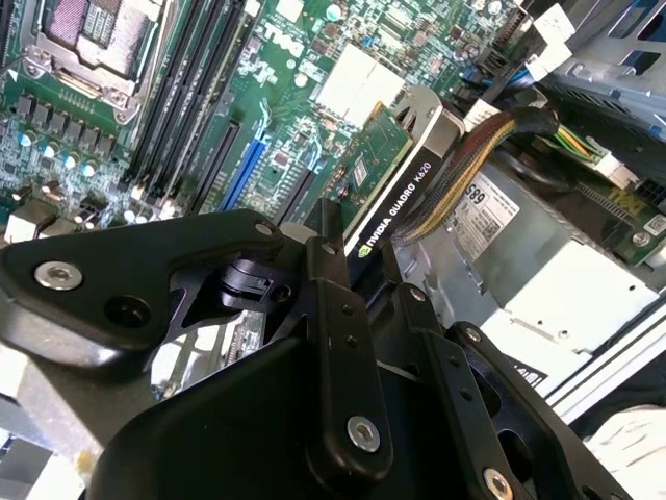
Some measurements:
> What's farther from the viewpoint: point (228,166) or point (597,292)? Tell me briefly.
point (228,166)
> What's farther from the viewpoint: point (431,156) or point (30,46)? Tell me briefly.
point (30,46)
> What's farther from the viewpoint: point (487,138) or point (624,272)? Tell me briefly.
point (487,138)
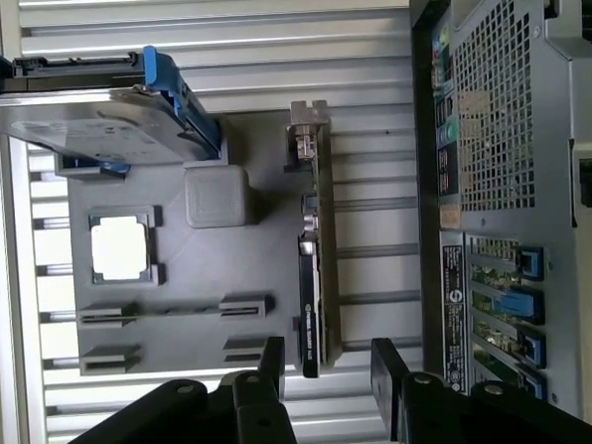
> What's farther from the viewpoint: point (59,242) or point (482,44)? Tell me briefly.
point (59,242)
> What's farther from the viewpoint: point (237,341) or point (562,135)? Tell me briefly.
point (237,341)
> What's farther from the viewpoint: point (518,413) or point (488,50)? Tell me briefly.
point (488,50)
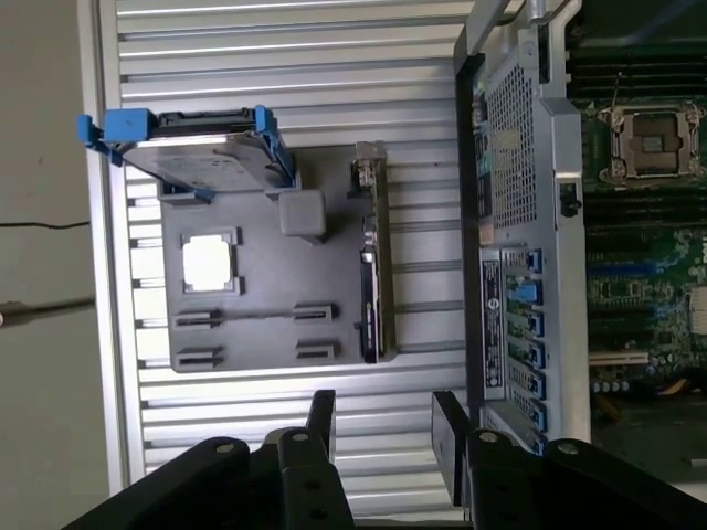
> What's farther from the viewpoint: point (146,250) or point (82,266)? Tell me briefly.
point (82,266)
